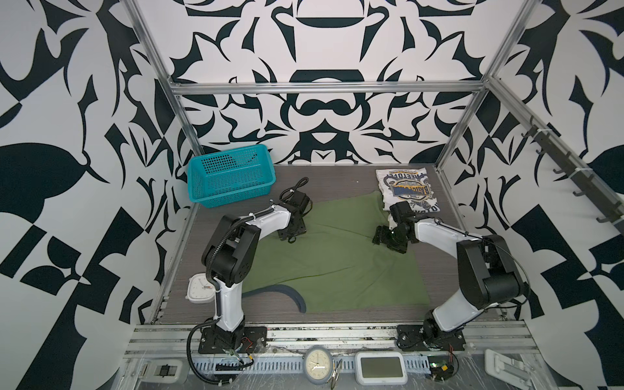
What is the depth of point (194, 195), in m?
1.007
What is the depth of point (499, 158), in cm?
89.3
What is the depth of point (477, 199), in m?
1.004
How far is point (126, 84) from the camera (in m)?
0.751
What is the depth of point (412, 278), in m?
0.863
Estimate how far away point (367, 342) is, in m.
0.753
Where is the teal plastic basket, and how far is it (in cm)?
(215, 178), 118.3 cm
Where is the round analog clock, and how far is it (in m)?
(317, 361), 0.680 m
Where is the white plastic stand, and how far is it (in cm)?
(502, 366), 68.9 cm
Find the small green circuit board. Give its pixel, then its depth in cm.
(443, 366), 71.5 cm
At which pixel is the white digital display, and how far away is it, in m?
(381, 368), 0.670 m
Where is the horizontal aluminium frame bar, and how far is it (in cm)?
(377, 87), 95.7 cm
